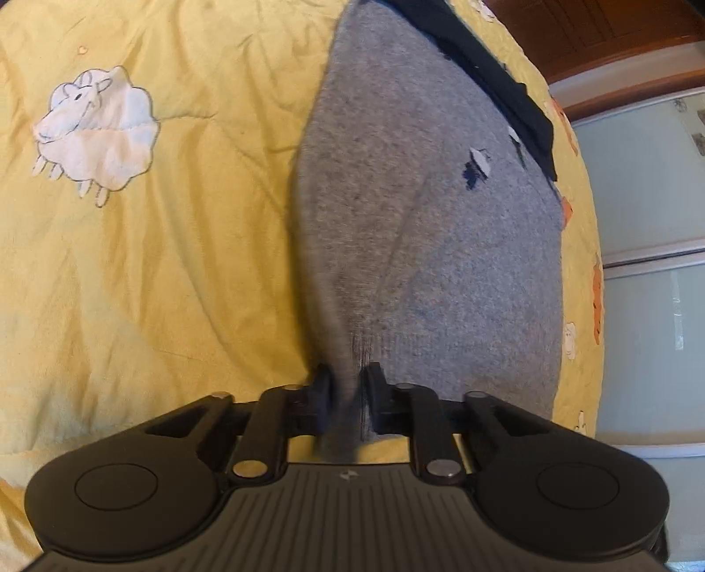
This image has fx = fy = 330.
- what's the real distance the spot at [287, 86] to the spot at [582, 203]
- approximately 74.4 centimeters
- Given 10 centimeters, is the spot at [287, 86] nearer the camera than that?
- no
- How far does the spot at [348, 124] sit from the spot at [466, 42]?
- approximately 29.4 centimeters
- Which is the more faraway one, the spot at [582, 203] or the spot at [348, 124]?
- the spot at [582, 203]
